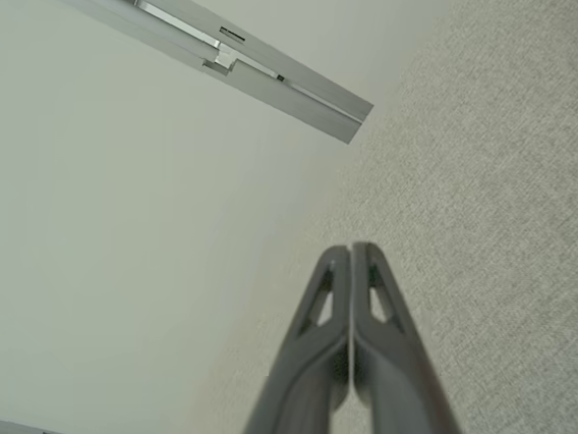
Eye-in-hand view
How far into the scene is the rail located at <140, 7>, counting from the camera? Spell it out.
sixty-eight centimetres
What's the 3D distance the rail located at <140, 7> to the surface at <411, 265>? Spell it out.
fifty-seven centimetres
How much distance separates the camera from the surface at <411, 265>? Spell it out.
twenty-seven centimetres
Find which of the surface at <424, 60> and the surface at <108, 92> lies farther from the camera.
the surface at <108, 92>
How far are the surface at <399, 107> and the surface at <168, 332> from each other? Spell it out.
seventy-nine centimetres
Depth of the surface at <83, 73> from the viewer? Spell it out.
seventy-two centimetres
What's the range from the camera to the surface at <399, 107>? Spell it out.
thirty-seven centimetres
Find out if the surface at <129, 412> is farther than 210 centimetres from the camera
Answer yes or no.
no
